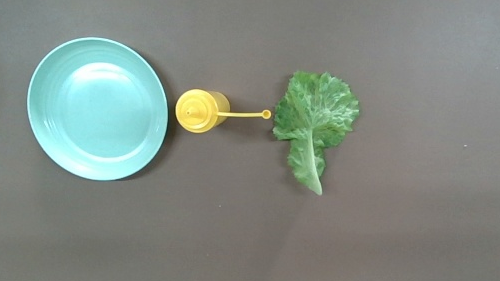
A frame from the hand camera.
The span of the mint-green plate @ (98,108) from edge to edge is 7.8 inches.
Between the leaf @ (313,124) and the bottle @ (201,112), the one lying at greater depth is the leaf.
